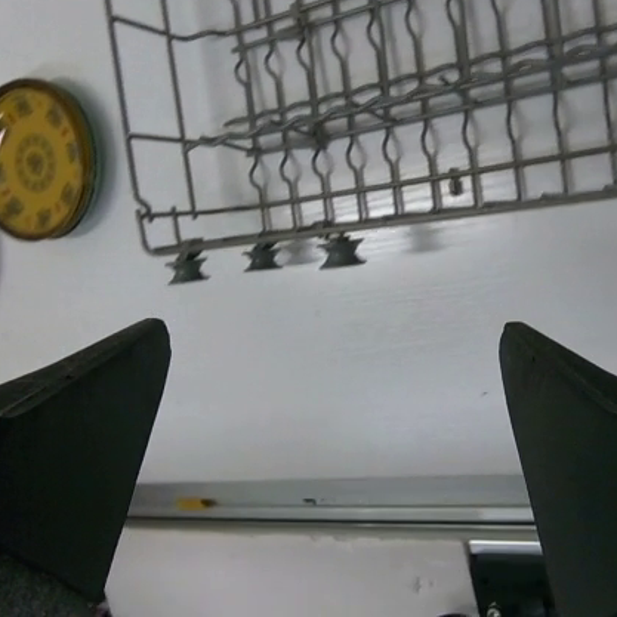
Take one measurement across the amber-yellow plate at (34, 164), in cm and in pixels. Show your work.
Actual size ≈ 14.8 cm
Edge pixels: (34, 80), (34, 238)
Apparent size = 238 − 80 = 158 px
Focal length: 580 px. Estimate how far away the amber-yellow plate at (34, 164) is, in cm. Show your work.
Distance = focal length × actual size ÷ apparent size = 580 × 14.8 ÷ 158 = 54.3 cm
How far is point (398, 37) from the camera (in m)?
0.406
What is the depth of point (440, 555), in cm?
43.0
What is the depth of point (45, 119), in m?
0.541
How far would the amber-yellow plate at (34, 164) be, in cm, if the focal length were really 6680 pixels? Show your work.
Distance = focal length × actual size ÷ apparent size = 6680 × 14.8 ÷ 158 = 625.7 cm
